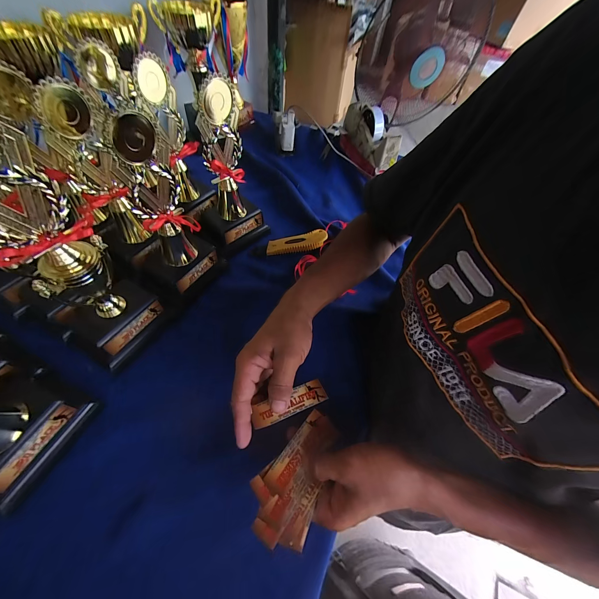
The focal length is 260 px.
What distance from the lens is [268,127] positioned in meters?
0.774

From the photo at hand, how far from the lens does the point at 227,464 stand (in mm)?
317

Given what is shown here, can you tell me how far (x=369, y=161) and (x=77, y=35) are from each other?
0.562m

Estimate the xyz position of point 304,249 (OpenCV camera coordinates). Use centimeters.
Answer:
(1.0, -9.5, 50.4)

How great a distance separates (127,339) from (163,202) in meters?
0.186

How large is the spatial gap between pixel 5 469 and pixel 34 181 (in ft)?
0.891

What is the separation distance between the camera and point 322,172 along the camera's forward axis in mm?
666

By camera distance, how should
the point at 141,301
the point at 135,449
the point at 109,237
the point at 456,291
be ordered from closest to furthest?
the point at 456,291 → the point at 135,449 → the point at 141,301 → the point at 109,237

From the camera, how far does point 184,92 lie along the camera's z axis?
58.5cm

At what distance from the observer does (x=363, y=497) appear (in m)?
0.226

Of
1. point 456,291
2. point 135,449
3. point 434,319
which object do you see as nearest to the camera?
point 456,291

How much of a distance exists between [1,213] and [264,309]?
0.945 feet

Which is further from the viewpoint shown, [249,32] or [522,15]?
[522,15]

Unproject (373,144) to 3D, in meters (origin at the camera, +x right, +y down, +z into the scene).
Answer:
(0.180, -0.379, 0.640)

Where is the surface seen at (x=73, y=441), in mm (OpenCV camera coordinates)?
(-256, 160, 297)

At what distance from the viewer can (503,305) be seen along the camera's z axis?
0.648 feet

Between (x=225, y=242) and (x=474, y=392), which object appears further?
(x=225, y=242)

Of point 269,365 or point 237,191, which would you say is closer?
point 269,365

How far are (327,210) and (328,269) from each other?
0.295 m

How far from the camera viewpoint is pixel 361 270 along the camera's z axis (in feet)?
1.234

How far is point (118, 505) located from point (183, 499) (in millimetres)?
67

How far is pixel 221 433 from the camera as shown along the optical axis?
1.089 feet

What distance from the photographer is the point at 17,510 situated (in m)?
0.264
